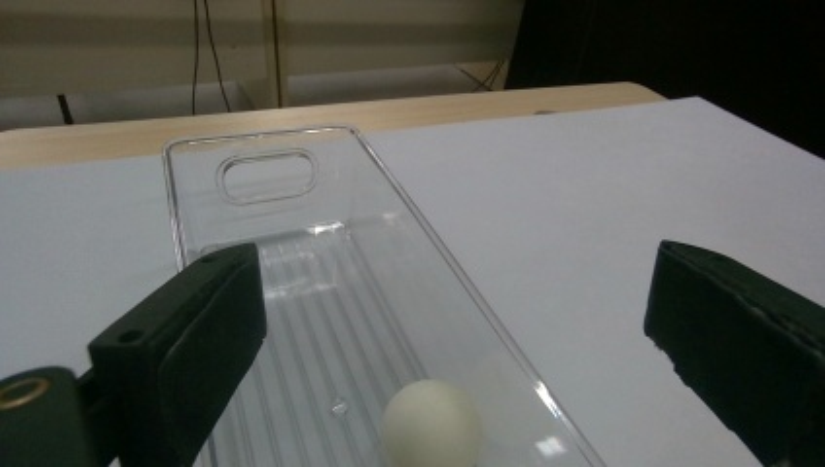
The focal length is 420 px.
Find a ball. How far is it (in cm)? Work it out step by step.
Location: (429, 427)
Endpoints: (384, 423), (479, 423)
Span in the image = 479 - 384 = 95 px
True span ≈ 3.7 cm
Depth = focal length · true span / span in the image = 420 · 3.7 / 95 = 16.4 cm
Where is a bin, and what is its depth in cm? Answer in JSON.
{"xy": [294, 255], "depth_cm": 26.1}
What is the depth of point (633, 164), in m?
0.418
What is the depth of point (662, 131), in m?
0.486
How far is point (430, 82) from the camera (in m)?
1.747
